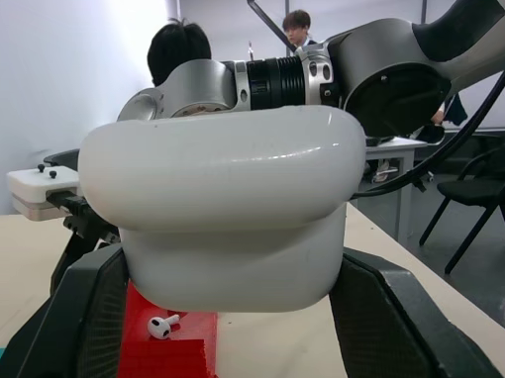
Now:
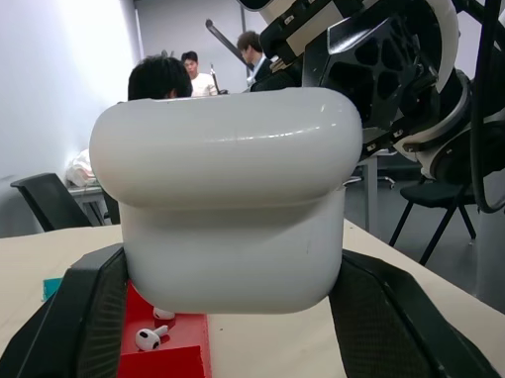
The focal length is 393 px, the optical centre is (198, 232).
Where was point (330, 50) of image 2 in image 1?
moved
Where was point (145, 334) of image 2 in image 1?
[156, 322]
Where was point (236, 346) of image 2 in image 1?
[242, 340]
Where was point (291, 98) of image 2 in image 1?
moved
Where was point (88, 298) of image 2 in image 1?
on the gripper
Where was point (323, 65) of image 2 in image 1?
moved
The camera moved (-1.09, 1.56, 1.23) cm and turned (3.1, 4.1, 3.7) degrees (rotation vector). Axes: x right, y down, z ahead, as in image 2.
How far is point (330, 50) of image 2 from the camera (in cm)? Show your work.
Same point in image 1: it moved, so can't triangulate
Depth by eye ≈ 11.3 cm
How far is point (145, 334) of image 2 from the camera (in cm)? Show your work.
Same point in image 1: (156, 322)
Lens distortion: small
Corrected for the turn = (156, 322) rotated by (-3.1, -4.1, -3.7) degrees = (133, 349)
Shift in y = 349 − 334 = 15 px
Pixels from centre = 349 − 232 = 117 px
Depth = (focal length × move down − pixels from centre × move ahead) / shift = (393 × 1.56 − 117 × 1.23) / 15 = (613.08 − 143.91) / 15 = 469.17 / 15 = 31.3 cm
